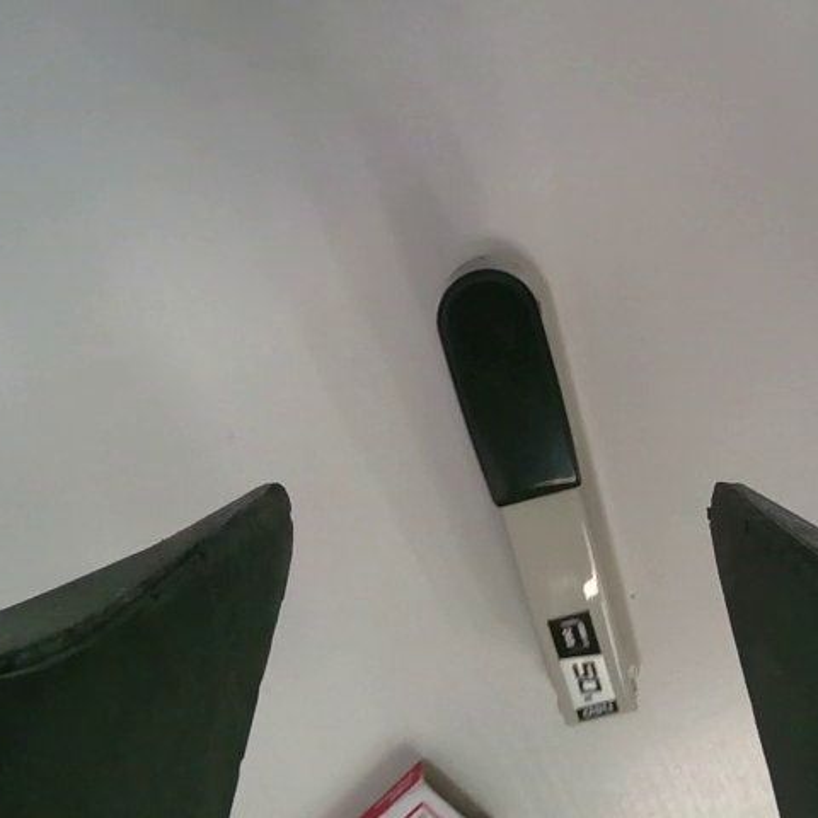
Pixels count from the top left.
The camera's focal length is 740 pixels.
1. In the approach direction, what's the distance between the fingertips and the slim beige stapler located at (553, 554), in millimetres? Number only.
22
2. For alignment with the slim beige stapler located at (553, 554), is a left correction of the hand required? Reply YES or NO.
NO
